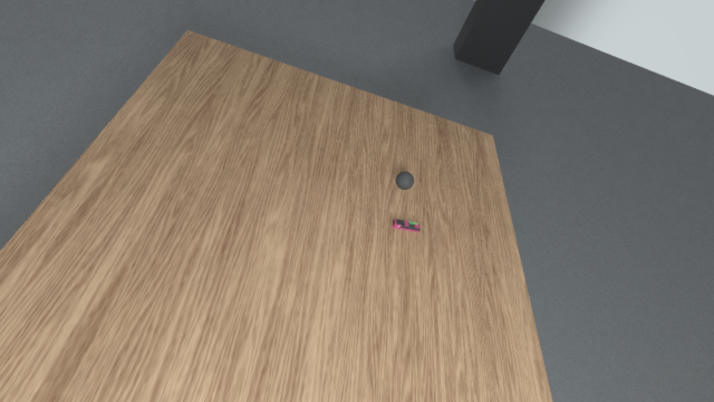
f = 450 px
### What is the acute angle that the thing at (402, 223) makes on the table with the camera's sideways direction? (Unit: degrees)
3

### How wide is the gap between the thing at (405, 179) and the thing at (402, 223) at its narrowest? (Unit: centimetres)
9.7

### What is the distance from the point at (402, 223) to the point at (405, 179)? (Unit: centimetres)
12.0

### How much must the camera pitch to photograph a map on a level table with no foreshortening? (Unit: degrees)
48

